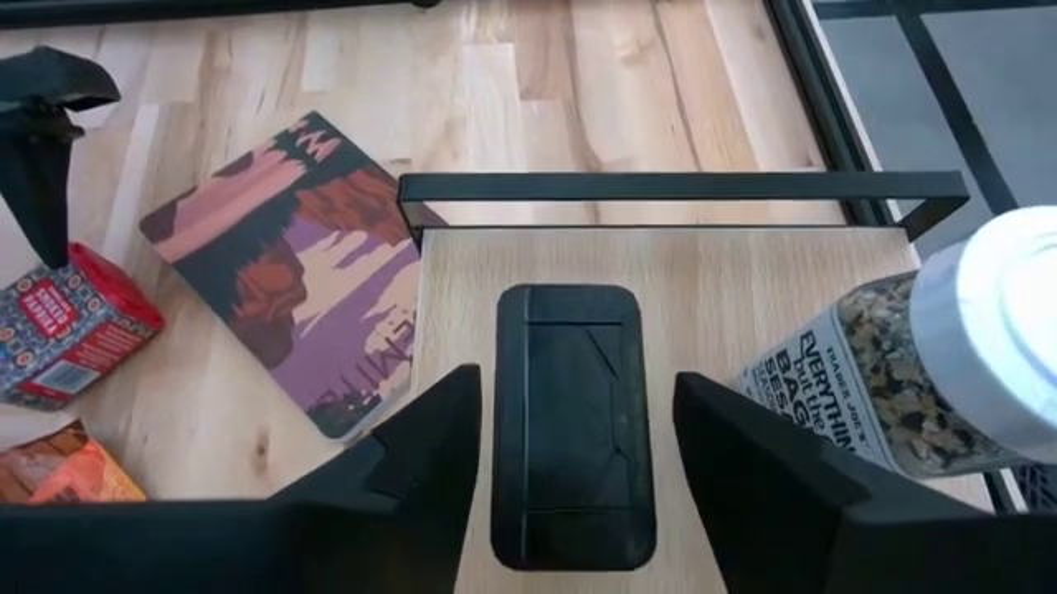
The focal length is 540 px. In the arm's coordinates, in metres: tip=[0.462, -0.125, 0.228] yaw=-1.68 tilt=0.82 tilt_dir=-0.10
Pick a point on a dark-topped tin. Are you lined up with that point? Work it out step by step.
Dark-topped tin: at (570, 419)
Spot straight below the gripper: (582, 391)
Gap right in the image ~ -0.003 m
Gap up in the image ~ -0.006 m
Image right, in the arm's axes = (cos(yaw), sin(yaw)) = (cos(-1.68), sin(-1.68)) = (-0.109, -0.994)
Image up, in the arm's axes = (-sin(yaw), cos(yaw)) = (0.994, -0.109)
Move = gap right * image right + gap up * image up = -0.003 * (-0.109, -0.994) + (-0.006) * (0.994, -0.109) = (-0.006, 0.004) m
Target = tip + move = (0.462, -0.125) + (-0.006, 0.004) = (0.456, -0.121) m
Length of the move = sqrt((-0.006)**2 + 0.004**2) = 0.007 m
Lined up (within 0.02 m)? 0.007 < 0.02, so yes
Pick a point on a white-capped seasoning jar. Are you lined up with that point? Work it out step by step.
White-capped seasoning jar: at (925, 363)
Spot straight below the gripper: (582, 391)
Gap right in the image ~ 0.060 m
Gap up in the image ~ 0.001 m
Image right, in the arm's axes = (cos(yaw), sin(yaw)) = (cos(-1.68), sin(-1.68)) = (-0.109, -0.994)
Image up, in the arm's axes = (-sin(yaw), cos(yaw)) = (0.994, -0.109)
Move = gap right * image right + gap up * image up = 0.060 * (-0.109, -0.994) + 0.001 * (0.994, -0.109) = (-0.006, -0.060) m
Target = tip + move = (0.462, -0.125) + (-0.006, -0.060) = (0.456, -0.185) m
Length of the move = sqrt((-0.006)**2 + (-0.060)**2) = 0.060 m
Lined up (within 0.02 m)? 0.060 >= 0.02, so no
